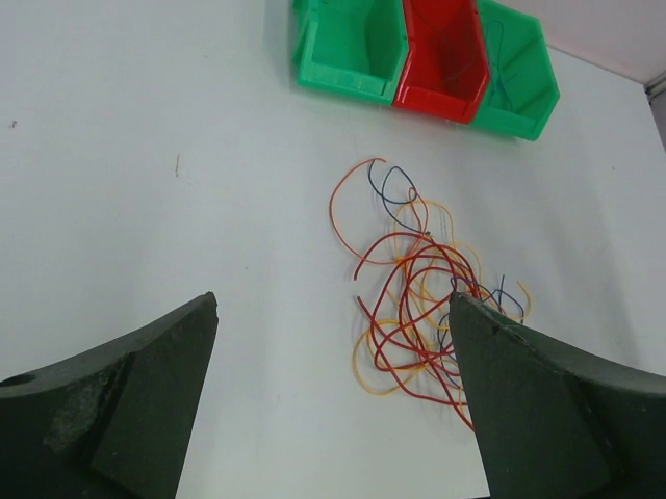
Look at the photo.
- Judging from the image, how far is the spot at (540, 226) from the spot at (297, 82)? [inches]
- approximately 15.3 inches
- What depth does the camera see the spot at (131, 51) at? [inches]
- approximately 16.7 inches
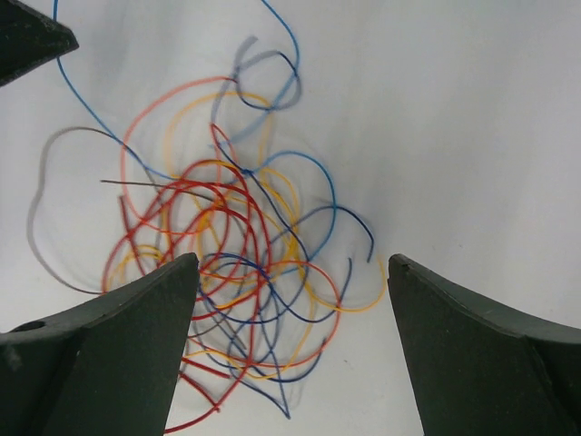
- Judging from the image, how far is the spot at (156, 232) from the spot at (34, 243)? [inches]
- approximately 5.7 inches
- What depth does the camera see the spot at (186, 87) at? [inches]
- approximately 12.3 inches
